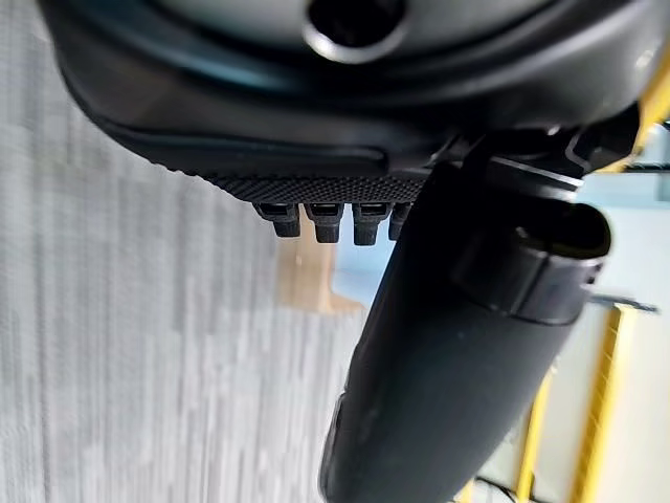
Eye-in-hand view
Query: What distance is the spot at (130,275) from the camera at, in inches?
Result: 26.4 in.
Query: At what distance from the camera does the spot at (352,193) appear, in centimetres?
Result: 10.3 cm.
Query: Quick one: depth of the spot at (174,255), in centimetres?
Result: 75.0 cm.
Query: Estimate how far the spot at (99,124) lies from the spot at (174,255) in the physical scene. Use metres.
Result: 0.780 m.
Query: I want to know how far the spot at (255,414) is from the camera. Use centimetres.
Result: 109.0 cm.
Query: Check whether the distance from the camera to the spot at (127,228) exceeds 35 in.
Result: No.
